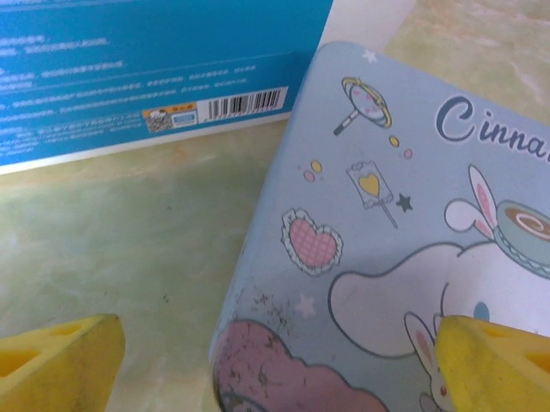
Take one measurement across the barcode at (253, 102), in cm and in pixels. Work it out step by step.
True span ≈ 4.1 cm
Endpoints: (208, 110), (284, 98)
Apparent span = sqrt((284 - 208)^2 + (110 - 98)^2) = 77 px
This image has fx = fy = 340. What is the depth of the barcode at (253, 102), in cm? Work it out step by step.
Depth = focal length * true span / apparent span = 340 * 4.1 / 77 = 18.1 cm
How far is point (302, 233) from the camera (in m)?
0.103
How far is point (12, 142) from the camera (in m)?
0.148
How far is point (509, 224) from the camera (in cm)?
11.8
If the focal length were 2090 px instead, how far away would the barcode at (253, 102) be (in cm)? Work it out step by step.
Depth = focal length * true span / apparent span = 2090 * 4.1 / 77 = 111.3 cm
